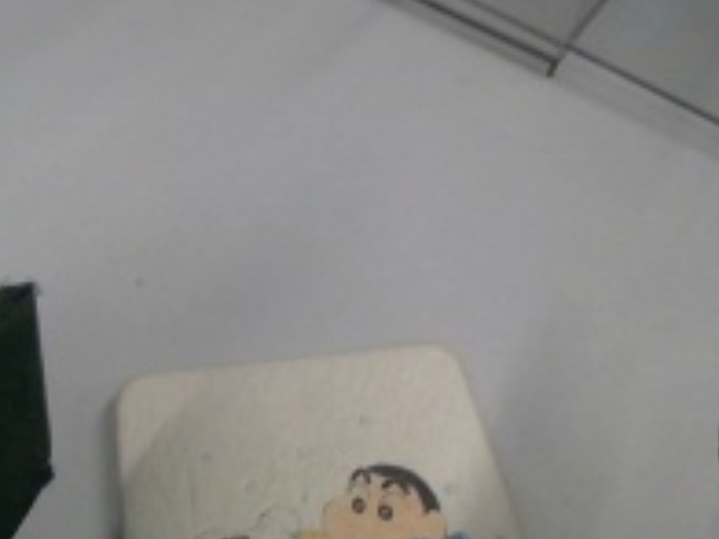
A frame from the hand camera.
Figure out the depth difference between the spot at pixel (398, 53) and the closer small white coaster near (331, 537)
Give it in centimetres. Digits only.
8.5

What is the true 3D distance from the spot at pixel (247, 152) to the small white coaster near (331, 537), in centimetres? Digits only.
8.8

Compare the depth of the spot at pixel (445, 258) and the spot at pixel (588, 104); which is closer to the camera?
spot at pixel (445, 258)

Judging from the image, how far is the spot at pixel (97, 38) from the spot at pixel (588, 104), in centimetres? Digits only.
12.1

Which is the closer of the two, the spot at pixel (247, 152) or the spot at pixel (434, 49)?
spot at pixel (247, 152)

Can you tell if the spot at pixel (97, 38) is more than 13 cm away from the camera? Reply YES or NO.
YES

Tell me the distance between the spot at pixel (262, 126) and the spot at pixel (398, 53). Give it in centimetres. Digits only.
4.5

